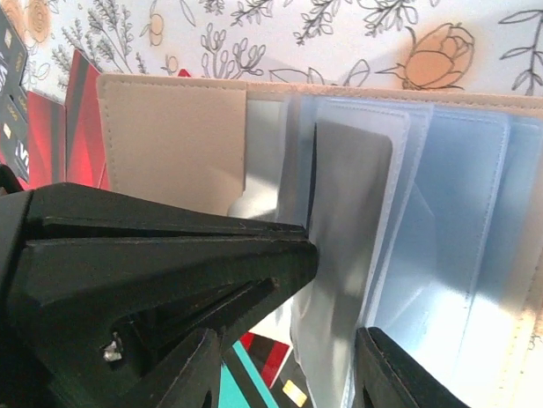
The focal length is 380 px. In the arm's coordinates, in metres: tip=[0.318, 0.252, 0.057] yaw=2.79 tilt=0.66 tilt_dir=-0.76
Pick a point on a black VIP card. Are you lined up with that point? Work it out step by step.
Black VIP card: pixel (3, 92)
Where the gripper would land if lowered vertically: (339, 311)
Gap right in the image ≈ -0.298 m
Gap up in the image ≈ 0.091 m
Image right, in the arm's axes = (cos(yaw), sin(yaw)) = (cos(2.79), sin(2.79)) = (-0.939, 0.344)
Image up, in the arm's axes = (-sin(yaw), cos(yaw)) = (-0.344, -0.939)
Move = gap right × image right + gap up × image up = -0.298 × (-0.939, 0.344) + 0.091 × (-0.344, -0.939) = (0.249, -0.188) m
New position = tip + move = (0.318, 0.252) + (0.249, -0.188) = (0.567, 0.064) m
Length of the move = √(0.249² + (-0.188)²) = 0.312 m
Lined up (within 0.02 m)? 0.312 ≥ 0.02, so no
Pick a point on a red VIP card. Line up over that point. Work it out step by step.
Red VIP card: pixel (84, 144)
Where the gripper would land if lowered vertically: (339, 311)
Gap right in the image ≈ -0.184 m
Gap up in the image ≈ 0.051 m
Image right, in the arm's axes = (cos(yaw), sin(yaw)) = (cos(2.79), sin(2.79)) = (-0.939, 0.344)
Image up, in the arm's axes = (-sin(yaw), cos(yaw)) = (-0.344, -0.939)
Move = gap right × image right + gap up × image up = -0.184 × (-0.939, 0.344) + 0.051 × (-0.344, -0.939) = (0.155, -0.111) m
New position = tip + move = (0.318, 0.252) + (0.155, -0.111) = (0.473, 0.141) m
Length of the move = √(0.155² + (-0.111)²) = 0.191 m
Lined up before the move (within 0.02 m)? 0.191 ≥ 0.02, so no
